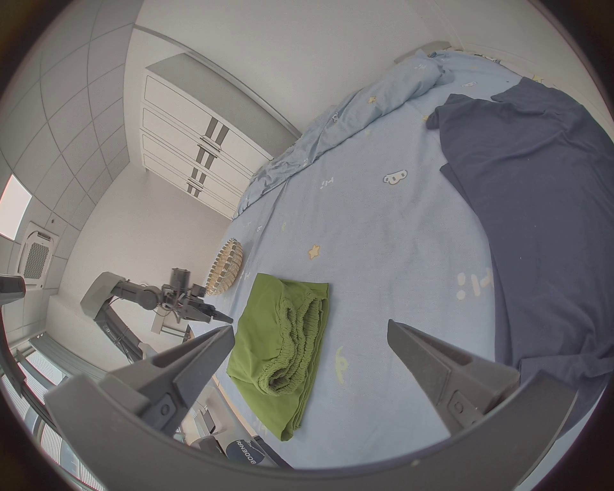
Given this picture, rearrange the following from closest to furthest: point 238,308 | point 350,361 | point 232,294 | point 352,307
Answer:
1. point 350,361
2. point 352,307
3. point 238,308
4. point 232,294

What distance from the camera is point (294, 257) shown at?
0.425 metres

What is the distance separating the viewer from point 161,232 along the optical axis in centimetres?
232.1

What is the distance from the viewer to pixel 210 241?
275.3 cm

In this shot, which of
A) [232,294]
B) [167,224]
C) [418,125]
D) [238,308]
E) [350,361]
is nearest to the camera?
[350,361]

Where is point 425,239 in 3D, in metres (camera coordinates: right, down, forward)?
(0.171, -0.009, 0.205)

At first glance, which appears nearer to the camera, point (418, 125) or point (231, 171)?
point (418, 125)

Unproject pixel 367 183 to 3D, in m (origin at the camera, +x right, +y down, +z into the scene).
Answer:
(0.140, -0.142, 0.353)

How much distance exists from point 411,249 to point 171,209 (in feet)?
11.138

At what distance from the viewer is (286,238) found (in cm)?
50.6

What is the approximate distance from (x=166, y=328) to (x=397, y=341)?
3949mm

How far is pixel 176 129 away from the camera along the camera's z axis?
1.160 m

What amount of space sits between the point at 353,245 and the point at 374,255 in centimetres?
5.2

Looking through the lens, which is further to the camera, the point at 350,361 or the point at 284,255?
the point at 284,255

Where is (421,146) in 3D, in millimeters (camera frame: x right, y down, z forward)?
(246, -214, 278)

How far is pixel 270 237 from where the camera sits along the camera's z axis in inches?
23.48

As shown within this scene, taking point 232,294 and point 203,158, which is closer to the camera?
point 232,294

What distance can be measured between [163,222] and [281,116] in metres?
2.571

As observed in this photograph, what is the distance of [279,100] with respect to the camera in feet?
4.179

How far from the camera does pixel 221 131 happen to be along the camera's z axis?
46.03 inches

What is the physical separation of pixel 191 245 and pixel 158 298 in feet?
9.354

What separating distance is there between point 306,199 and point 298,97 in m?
1.407

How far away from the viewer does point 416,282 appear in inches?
7.51
